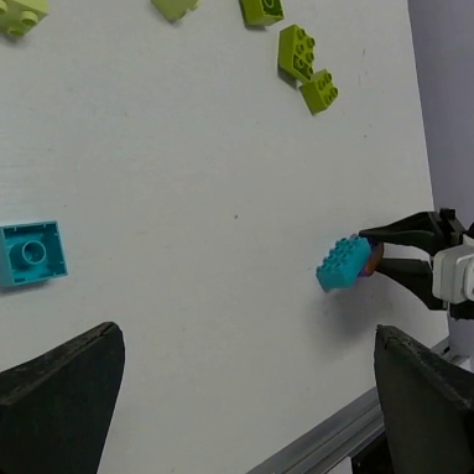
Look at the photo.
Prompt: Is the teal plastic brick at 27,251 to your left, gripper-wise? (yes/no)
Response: Yes

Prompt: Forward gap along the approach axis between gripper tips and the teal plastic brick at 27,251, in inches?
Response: 4.0 in

